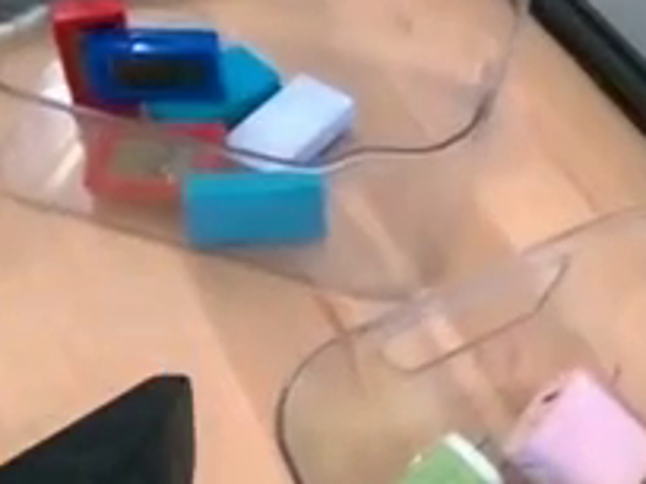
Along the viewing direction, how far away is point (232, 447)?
Roughly 16.2 inches.

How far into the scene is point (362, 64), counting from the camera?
Roughly 21.8 inches.

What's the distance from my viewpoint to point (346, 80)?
Roughly 21.5 inches.

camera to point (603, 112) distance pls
Roughly 20.9 inches.

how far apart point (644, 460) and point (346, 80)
Roughly 10.4 inches.

